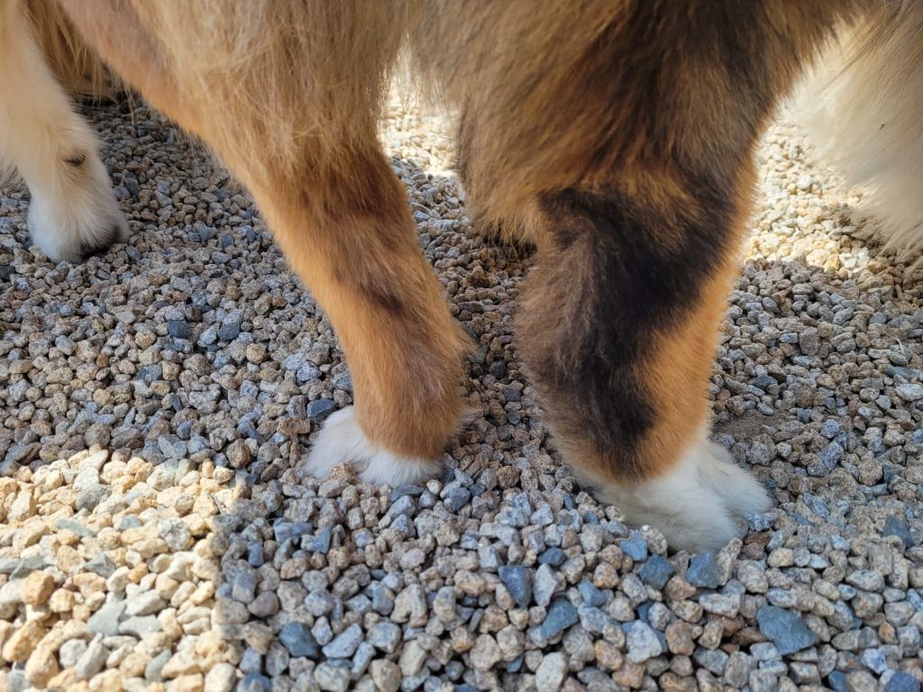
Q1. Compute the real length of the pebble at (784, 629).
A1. Approx. 2.5 cm.

